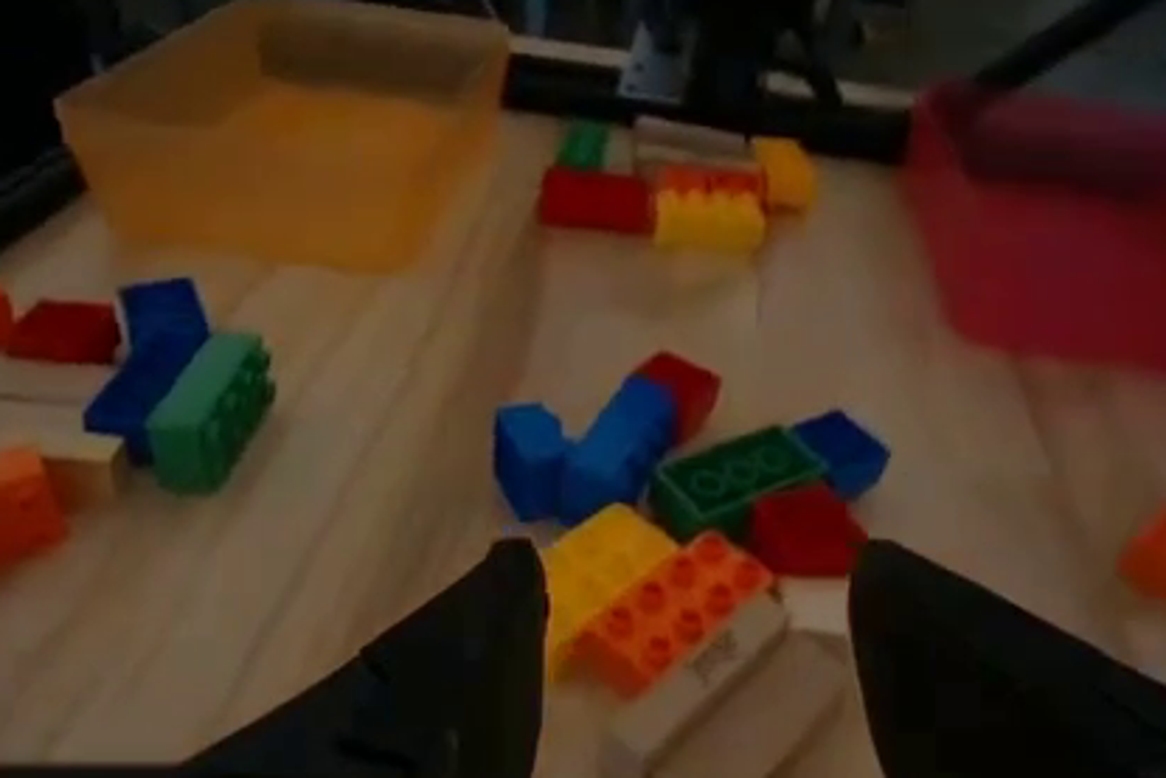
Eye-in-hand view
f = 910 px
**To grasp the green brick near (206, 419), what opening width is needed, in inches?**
about 1.3 in

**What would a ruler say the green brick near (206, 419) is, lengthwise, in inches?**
about 2.7 in

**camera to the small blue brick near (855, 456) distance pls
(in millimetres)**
about 367 mm

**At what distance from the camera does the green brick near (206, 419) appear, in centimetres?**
about 33.1 cm

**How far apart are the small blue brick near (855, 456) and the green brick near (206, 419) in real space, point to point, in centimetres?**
about 24.9 cm

